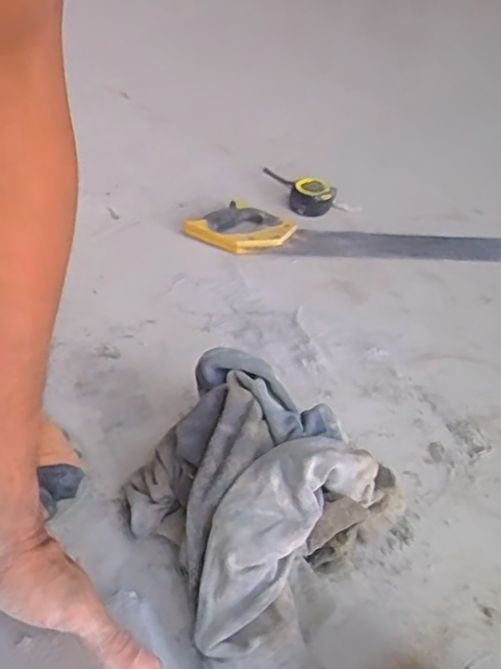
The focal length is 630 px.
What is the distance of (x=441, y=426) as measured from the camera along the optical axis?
27.84 inches

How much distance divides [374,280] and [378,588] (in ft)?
1.53

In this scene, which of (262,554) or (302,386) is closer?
(262,554)

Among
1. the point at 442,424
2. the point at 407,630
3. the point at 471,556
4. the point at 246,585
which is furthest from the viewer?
the point at 442,424

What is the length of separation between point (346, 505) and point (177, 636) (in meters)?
0.18

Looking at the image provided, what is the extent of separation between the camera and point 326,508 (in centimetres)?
52.8

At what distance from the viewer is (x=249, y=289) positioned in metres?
0.89

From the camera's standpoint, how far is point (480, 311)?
86.9 cm

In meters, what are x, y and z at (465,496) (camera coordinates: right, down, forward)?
(0.218, 0.164, 0.635)

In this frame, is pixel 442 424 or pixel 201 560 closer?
pixel 201 560

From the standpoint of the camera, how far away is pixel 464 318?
861mm

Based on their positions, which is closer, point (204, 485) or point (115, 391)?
point (204, 485)

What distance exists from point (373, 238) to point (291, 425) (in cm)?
50.2

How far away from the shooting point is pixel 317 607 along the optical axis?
1.761 ft

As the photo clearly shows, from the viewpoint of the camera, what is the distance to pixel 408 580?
566 millimetres

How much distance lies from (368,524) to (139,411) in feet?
0.92

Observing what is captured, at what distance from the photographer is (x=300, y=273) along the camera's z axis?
2.986ft

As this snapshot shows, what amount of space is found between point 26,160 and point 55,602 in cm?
24.4

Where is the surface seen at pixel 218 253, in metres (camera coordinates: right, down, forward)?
(-0.048, -0.121, 0.944)

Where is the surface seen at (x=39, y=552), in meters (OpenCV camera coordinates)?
(-0.125, 0.129, 0.365)

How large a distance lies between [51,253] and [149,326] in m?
0.50

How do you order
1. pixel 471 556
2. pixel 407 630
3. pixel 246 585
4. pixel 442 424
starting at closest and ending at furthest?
pixel 246 585 < pixel 407 630 < pixel 471 556 < pixel 442 424

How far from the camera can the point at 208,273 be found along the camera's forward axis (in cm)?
91.0
